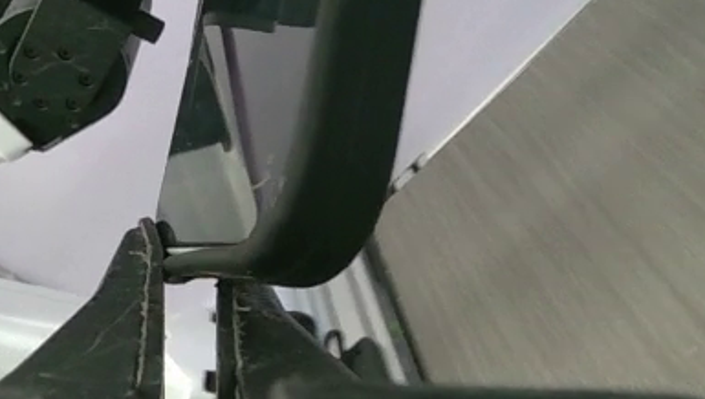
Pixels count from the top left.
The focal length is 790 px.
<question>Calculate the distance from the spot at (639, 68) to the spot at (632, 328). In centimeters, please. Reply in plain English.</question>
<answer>approx 19.9 cm</answer>
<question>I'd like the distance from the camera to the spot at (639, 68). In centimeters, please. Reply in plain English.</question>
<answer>The spot at (639, 68) sits about 58.1 cm away.</answer>
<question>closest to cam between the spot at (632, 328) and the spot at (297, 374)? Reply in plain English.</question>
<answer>The nearer one is the spot at (297, 374).</answer>
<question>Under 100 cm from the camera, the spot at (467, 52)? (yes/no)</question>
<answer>Yes.</answer>
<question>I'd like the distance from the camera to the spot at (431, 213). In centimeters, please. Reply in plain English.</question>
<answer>It's 66.6 cm away.</answer>
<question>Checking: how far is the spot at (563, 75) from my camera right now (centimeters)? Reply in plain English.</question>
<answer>Depth: 63.8 cm.</answer>
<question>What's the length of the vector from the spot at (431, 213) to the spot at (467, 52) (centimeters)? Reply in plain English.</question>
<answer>17.8 cm or so.</answer>
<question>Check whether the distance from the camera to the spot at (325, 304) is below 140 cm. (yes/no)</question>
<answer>Yes.</answer>
